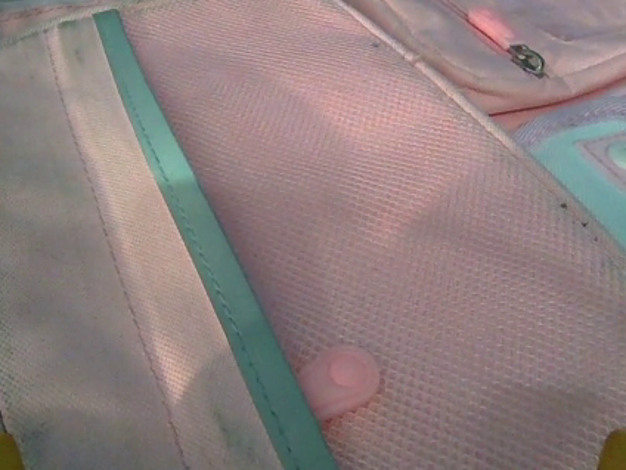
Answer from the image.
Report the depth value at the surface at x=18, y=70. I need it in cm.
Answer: About 18.8 centimetres from the camera.
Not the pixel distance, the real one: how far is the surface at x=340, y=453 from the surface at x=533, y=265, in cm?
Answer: I get 6.8 centimetres.
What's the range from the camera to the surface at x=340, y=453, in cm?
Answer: Estimated at 11.0 centimetres.
